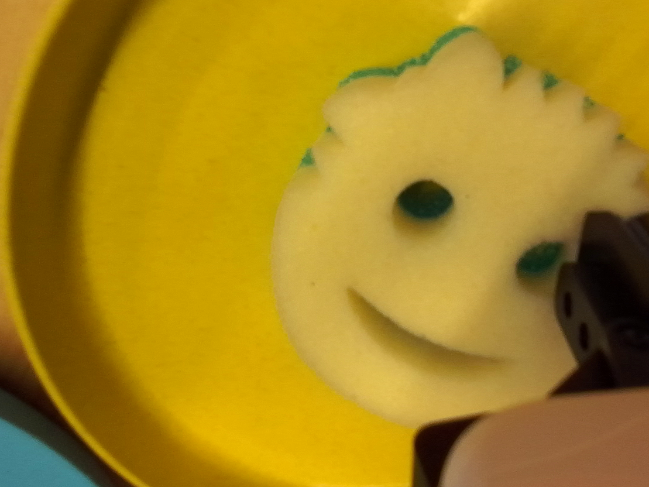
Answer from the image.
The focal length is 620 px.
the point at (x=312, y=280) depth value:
15.8 centimetres
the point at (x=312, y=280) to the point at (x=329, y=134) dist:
3.6 centimetres
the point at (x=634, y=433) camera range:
7.0 centimetres
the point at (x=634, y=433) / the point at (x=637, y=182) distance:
9.3 centimetres
